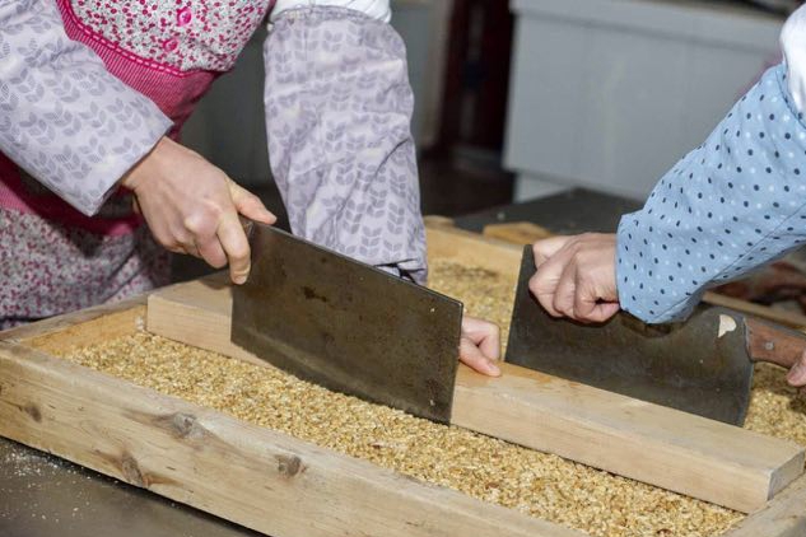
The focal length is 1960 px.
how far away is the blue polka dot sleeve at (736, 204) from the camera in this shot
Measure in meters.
Approx. 1.39 meters.
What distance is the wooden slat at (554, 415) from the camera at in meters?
Approx. 1.52 meters.
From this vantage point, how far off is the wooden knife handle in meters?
Approx. 1.54 meters.
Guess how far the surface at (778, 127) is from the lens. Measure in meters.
Approx. 1.34 meters.
